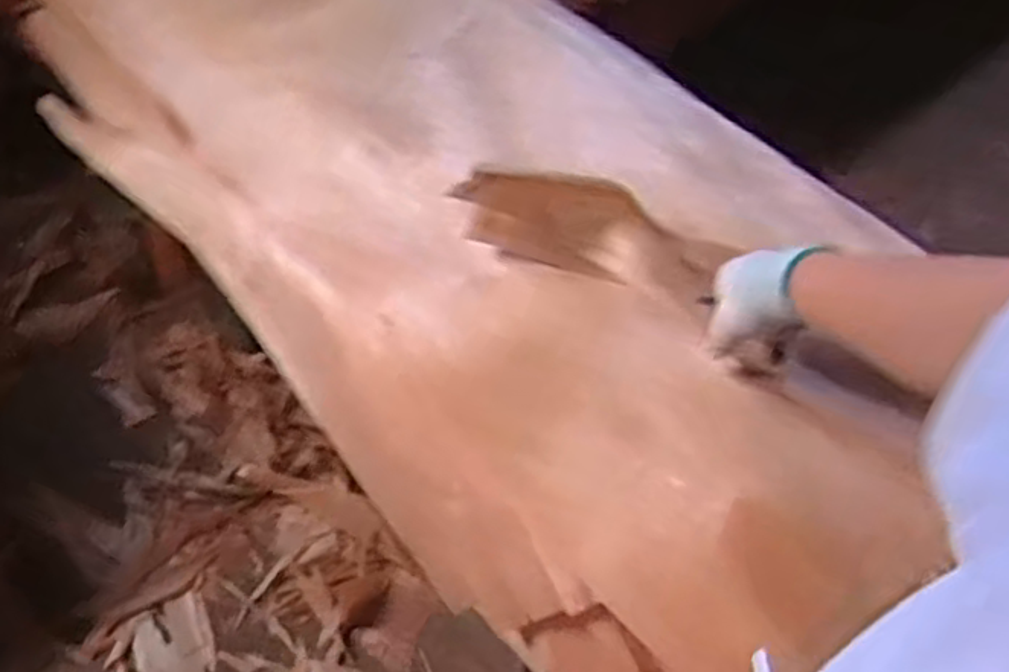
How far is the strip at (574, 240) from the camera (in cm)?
82.5
